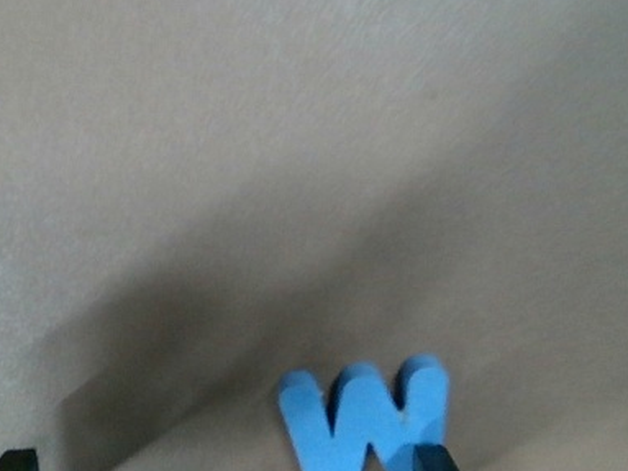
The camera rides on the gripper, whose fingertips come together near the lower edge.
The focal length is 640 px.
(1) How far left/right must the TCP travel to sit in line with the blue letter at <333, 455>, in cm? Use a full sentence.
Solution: Relative to the jaws, the side-to-side position of the blue letter at <333, 455> is 2.6 centimeters right.
